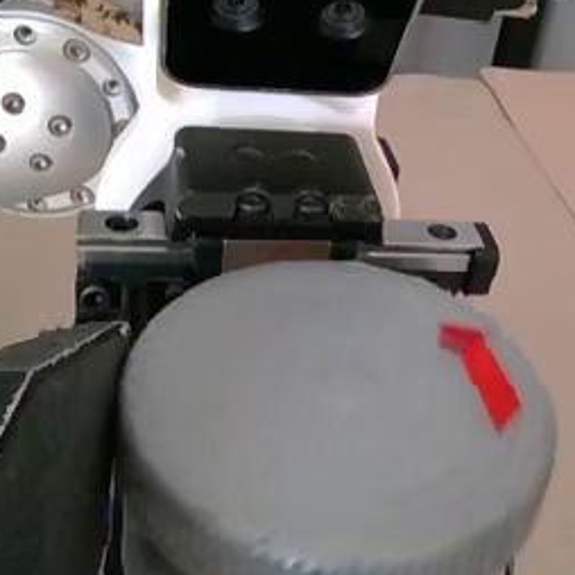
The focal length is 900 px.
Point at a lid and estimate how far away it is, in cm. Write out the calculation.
Pixel: (322, 467)
Opposite edges: (125, 442), (553, 442)
Size in pixels = 553 − 125 = 428 px
True size ≈ 4.3 cm
Distance from the camera = focal length × true size ÷ size in pixels = 900 × 4.3 ÷ 428 = 9.0 cm
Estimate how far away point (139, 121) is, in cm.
17.1
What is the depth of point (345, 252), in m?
0.145
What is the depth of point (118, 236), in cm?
14.0
